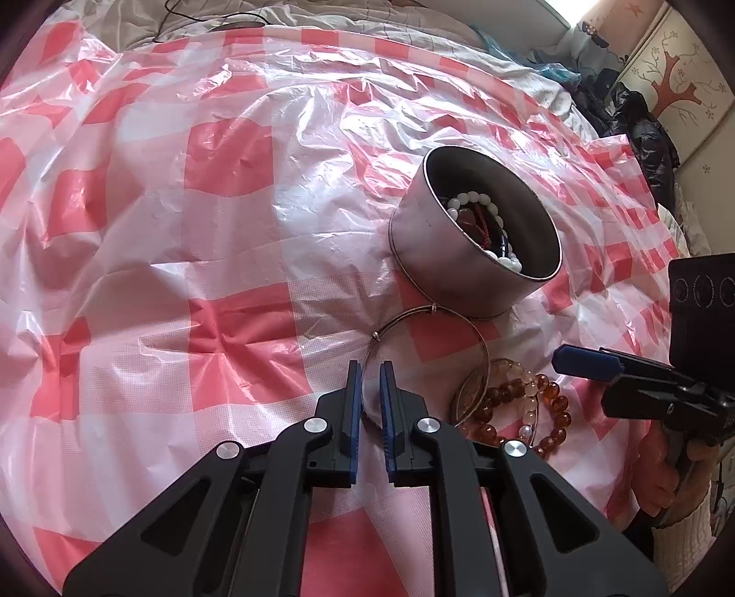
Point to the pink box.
I can't find the pink box in this picture.
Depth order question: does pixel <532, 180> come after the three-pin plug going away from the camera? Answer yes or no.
I can't tell, because I don't see any three-pin plug.
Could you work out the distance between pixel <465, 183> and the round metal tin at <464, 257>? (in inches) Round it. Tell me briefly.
Just about 3 inches.
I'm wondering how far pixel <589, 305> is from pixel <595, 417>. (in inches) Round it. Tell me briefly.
Around 4 inches.
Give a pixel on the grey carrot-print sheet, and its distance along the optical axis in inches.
I can't spot any grey carrot-print sheet.
